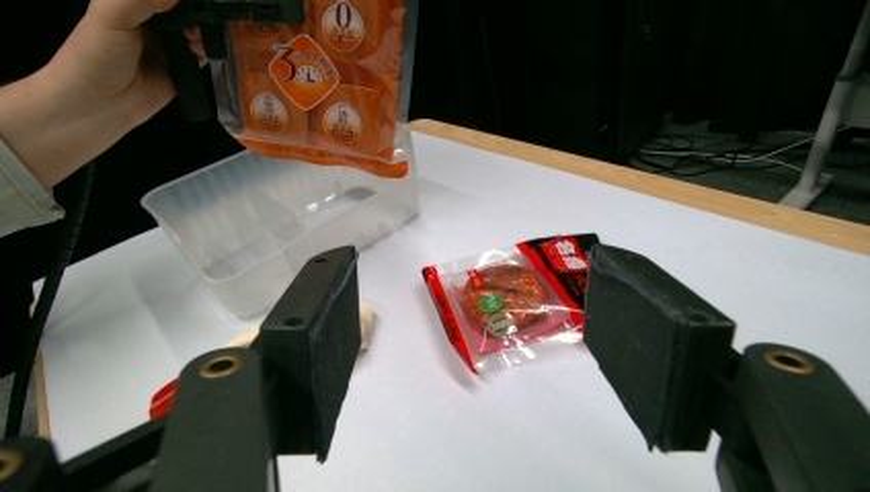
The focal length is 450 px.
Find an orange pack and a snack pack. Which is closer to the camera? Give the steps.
Orange pack: at (312, 76), depth ≈ 36.4 cm
Snack pack: at (509, 292), depth ≈ 32.3 cm
Compare the depths: 32.3 < 36.4
Closer: snack pack
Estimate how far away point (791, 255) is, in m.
0.337
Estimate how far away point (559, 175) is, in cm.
49.7
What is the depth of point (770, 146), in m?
1.758
